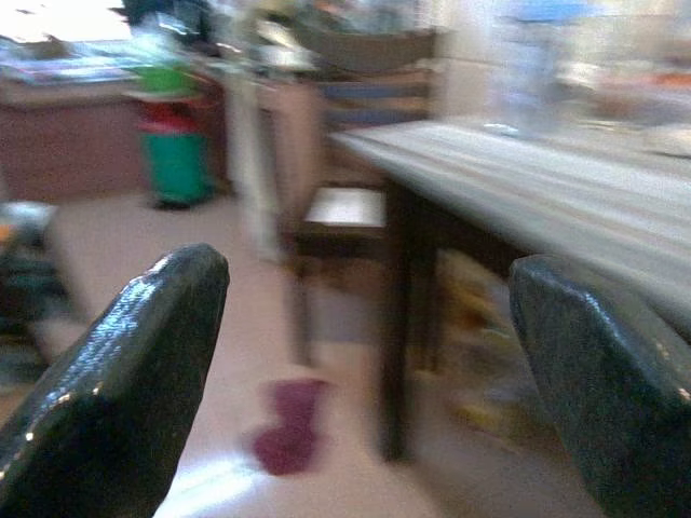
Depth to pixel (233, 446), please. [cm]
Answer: 96.1 cm, roughly.
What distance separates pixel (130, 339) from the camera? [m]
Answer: It's 0.062 m away.
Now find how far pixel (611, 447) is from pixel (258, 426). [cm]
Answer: Looks like 103.8 cm.
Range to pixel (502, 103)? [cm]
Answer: The depth is 60.6 cm.
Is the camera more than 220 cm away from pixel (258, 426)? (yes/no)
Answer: no
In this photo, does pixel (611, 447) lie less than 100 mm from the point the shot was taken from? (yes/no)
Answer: yes
